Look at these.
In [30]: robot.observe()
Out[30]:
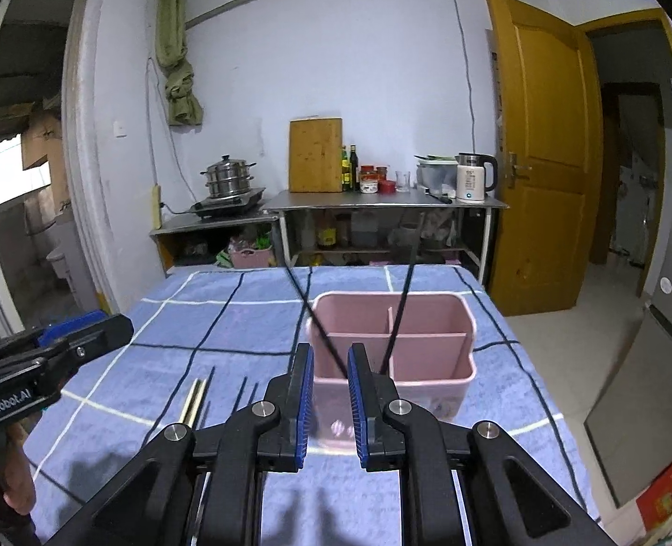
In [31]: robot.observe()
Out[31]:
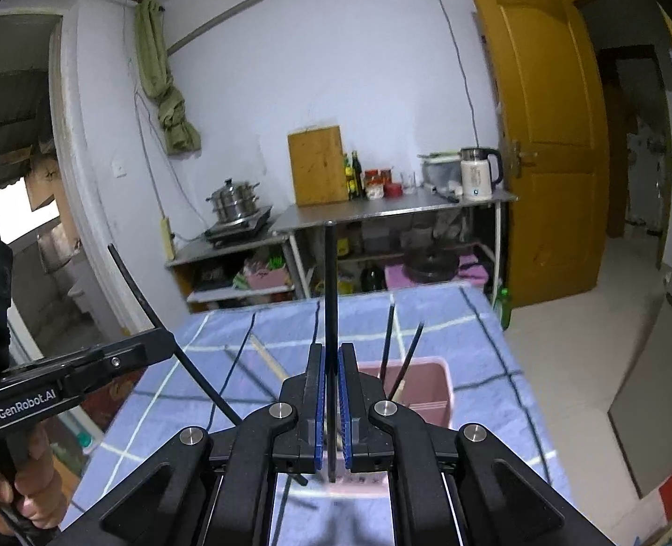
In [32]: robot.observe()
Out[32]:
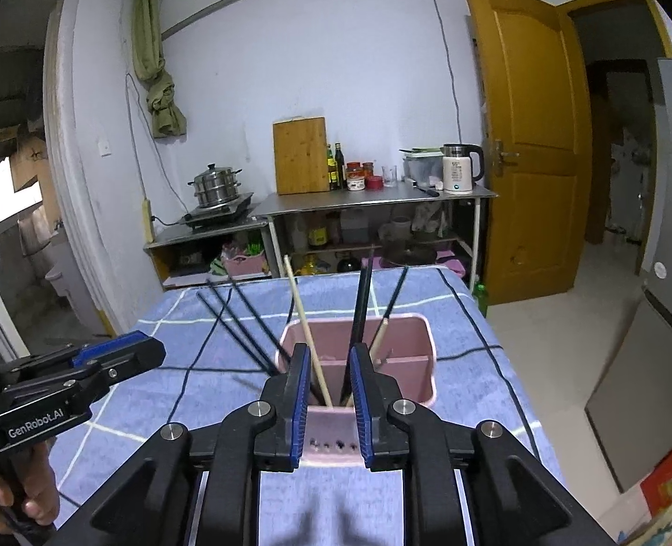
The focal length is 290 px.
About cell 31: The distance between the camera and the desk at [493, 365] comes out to 0.39m.
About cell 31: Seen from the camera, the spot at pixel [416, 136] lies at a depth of 1.46m.
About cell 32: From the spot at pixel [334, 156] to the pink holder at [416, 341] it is 1.45m.
